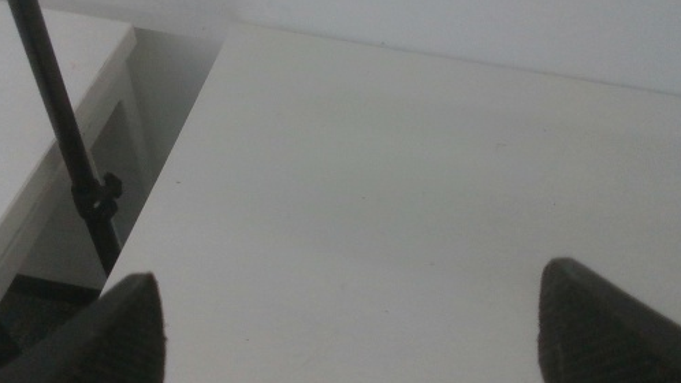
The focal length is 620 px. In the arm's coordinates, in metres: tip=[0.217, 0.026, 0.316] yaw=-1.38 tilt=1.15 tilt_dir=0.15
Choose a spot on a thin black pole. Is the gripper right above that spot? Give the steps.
Thin black pole: pixel (49, 99)
Spot straight below the gripper: below the picture
Gap right in the picture ≈ -0.200 m
Gap up in the picture ≈ 0.295 m
Picture right, in the arm's axes = (cos(yaw), sin(yaw)) = (cos(-1.38), sin(-1.38)) = (0.190, -0.982)
Picture up, in the arm's axes = (-sin(yaw), cos(yaw)) = (0.982, 0.190)
Move = gap right × picture right + gap up × picture up = -0.200 × (0.190, -0.982) + 0.295 × (0.982, 0.190) = (0.252, 0.252) m
Goal = tip + move = (0.217, 0.026) + (0.252, 0.252) = (0.469, 0.278) m
Length of the move = √(0.252² + 0.252²) = 0.356 m
Lined up (within 0.02 m)? 0.356 ≥ 0.02, so no
